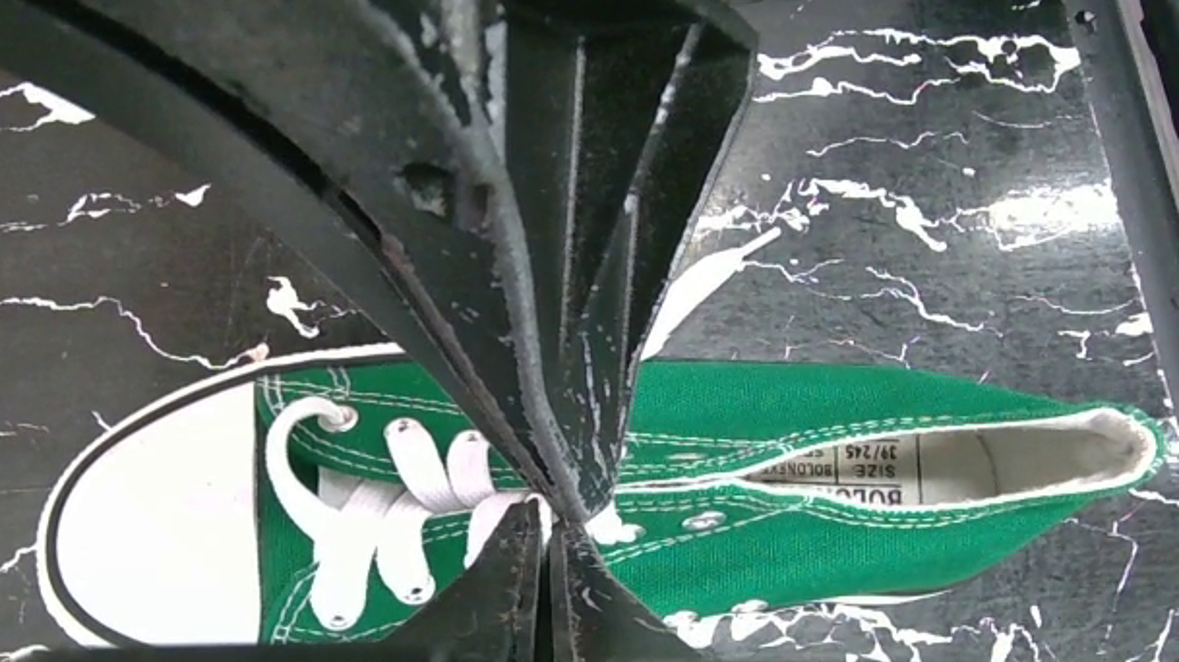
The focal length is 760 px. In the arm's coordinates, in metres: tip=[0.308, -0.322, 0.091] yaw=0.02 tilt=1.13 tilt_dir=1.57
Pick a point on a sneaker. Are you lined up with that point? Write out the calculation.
Sneaker: pixel (295, 498)
Going straight down, the gripper lands at: (552, 530)
Offset right in the image ≈ -0.059 m
Offset up in the image ≈ 0.009 m
Image right, in the arm's axes = (cos(yaw), sin(yaw)) = (cos(0.02), sin(0.02)) = (1.000, 0.020)
Image up, in the arm's axes = (-sin(yaw), cos(yaw)) = (-0.020, 1.000)
Move = offset right × image right + offset up × image up = -0.059 × (1.000, 0.020) + 0.009 × (-0.020, 1.000) = (-0.059, 0.008) m
New position = tip + move = (0.308, -0.322) + (-0.059, 0.008) = (0.249, -0.314) m
Distance to move = √((-0.059)² + 0.008²) = 0.060 m
Lined up (within 0.02 m)? 0.060 ≥ 0.02, so no
